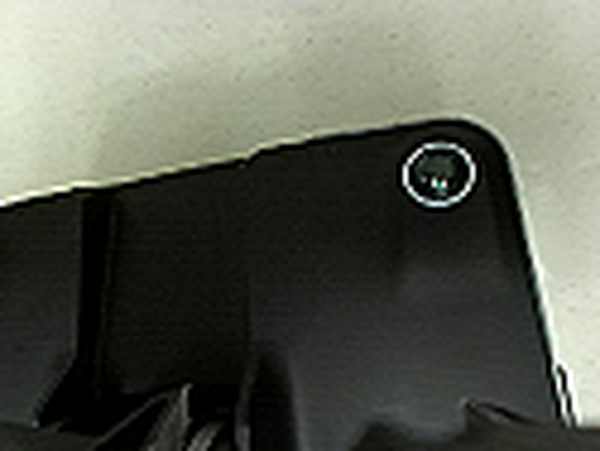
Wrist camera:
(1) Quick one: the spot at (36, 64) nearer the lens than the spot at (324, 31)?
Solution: no
